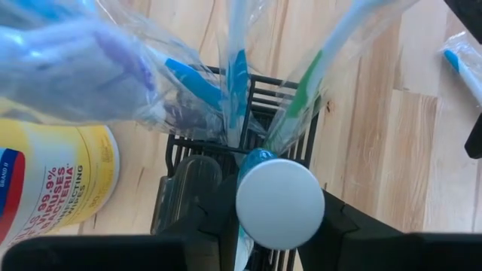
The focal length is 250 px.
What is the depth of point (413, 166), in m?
0.207
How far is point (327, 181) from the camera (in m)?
0.206
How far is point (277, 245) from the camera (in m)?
0.065
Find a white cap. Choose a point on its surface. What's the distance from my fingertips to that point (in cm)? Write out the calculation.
Where the fingertips would meet: at (265, 180), depth ≈ 11.0 cm
White cap: at (280, 199), depth ≈ 6.5 cm
Ahead = object depth - fingertip depth = 6.5 - 11.0 = -4.5 cm
Right of the fingertips ≈ 0.0 cm
Down from the fingertips ≈ -0.3 cm
Straight-line distance = √(ahead² + right² + down²) = √((-4.5)² + 0.0² + (-0.3)²) = 4.5 cm
